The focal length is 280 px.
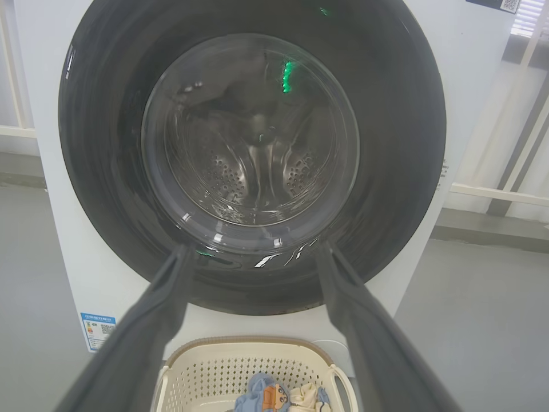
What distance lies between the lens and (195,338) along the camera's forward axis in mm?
521

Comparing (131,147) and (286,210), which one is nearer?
(131,147)

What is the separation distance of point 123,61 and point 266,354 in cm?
51.4

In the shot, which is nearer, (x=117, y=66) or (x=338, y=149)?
(x=117, y=66)

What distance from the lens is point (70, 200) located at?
40.7cm

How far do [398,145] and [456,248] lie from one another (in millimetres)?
1186

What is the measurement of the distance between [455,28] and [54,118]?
20.27 inches

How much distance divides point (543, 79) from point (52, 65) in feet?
5.760

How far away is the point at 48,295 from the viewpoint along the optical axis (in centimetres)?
68.0

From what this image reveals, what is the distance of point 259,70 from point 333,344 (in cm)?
49.4

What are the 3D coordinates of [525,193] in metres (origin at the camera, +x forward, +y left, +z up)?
(1.482, -1.321, 0.067)

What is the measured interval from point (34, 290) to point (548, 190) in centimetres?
216.7

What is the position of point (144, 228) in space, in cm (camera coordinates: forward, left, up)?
(40.4, 19.0, -3.3)

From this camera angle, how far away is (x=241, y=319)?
0.506 metres

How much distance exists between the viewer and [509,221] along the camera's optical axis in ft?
4.990

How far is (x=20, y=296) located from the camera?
664 millimetres

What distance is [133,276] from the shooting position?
46.3 cm

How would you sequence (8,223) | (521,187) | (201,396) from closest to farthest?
(201,396) → (8,223) → (521,187)

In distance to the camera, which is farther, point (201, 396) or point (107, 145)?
point (201, 396)

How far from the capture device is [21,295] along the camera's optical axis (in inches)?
26.30

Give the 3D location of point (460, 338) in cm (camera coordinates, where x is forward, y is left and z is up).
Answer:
(77.4, -52.4, -37.3)

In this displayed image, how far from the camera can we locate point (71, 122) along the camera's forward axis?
1.109 ft

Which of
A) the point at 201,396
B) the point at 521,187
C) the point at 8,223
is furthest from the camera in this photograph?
the point at 521,187
